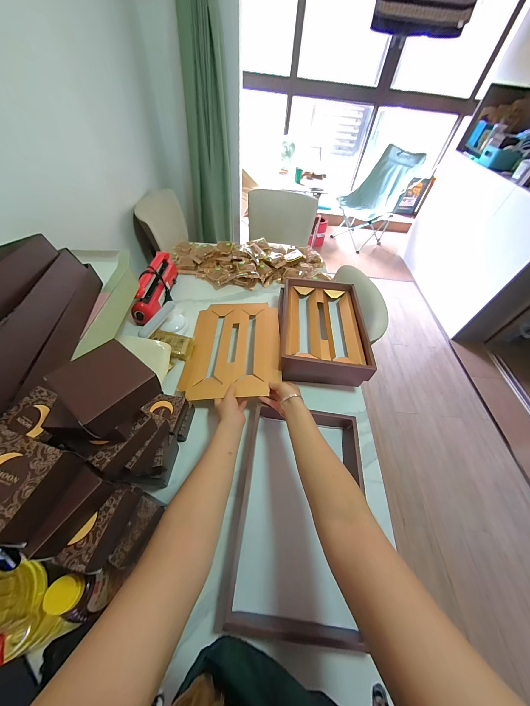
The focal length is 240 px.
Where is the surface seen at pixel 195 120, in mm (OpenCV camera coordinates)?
(-373, -1248, 1280)

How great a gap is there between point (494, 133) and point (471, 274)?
0.982 metres

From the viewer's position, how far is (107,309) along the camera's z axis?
1.968 ft

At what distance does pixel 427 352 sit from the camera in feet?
6.012

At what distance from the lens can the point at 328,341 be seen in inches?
27.44

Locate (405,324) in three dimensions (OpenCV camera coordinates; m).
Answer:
(1.118, -0.227, 1.901)

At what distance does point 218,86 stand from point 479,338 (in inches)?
93.00

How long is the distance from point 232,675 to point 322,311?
2.503 ft

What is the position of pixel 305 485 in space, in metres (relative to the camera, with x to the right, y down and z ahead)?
(0.070, 0.226, 0.408)

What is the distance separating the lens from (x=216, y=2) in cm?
104.5

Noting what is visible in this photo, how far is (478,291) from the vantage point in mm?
1781

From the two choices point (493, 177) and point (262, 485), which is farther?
point (493, 177)

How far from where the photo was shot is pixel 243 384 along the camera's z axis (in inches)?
24.75

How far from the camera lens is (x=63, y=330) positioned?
470 mm

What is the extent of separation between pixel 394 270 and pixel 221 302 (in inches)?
86.84

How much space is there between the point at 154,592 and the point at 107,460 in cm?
15.7

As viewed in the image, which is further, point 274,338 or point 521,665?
point 521,665

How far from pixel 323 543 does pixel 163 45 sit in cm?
212.1

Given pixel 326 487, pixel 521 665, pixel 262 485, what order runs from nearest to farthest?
1. pixel 326 487
2. pixel 262 485
3. pixel 521 665

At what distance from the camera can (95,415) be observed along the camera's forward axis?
26.1cm

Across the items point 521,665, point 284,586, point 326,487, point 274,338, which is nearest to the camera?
point 326,487

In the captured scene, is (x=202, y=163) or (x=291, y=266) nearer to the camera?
(x=291, y=266)

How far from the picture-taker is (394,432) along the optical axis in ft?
4.521
